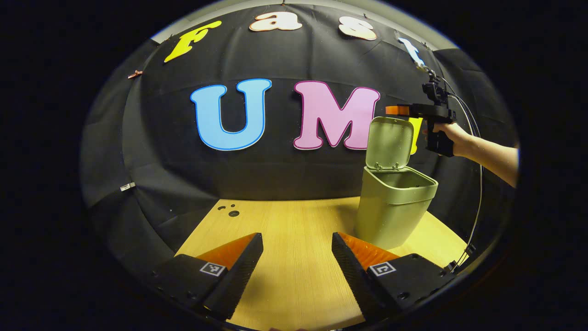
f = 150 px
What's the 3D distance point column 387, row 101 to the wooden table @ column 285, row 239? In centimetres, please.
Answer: ~76.1 cm
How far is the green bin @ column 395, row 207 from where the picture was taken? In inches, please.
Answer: ~11.7 in
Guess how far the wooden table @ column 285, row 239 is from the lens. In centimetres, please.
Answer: ~48.2 cm
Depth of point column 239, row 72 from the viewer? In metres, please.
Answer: ~0.392 m
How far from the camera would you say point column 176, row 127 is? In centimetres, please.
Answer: ~43.8 cm
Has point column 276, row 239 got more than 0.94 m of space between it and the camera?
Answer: no
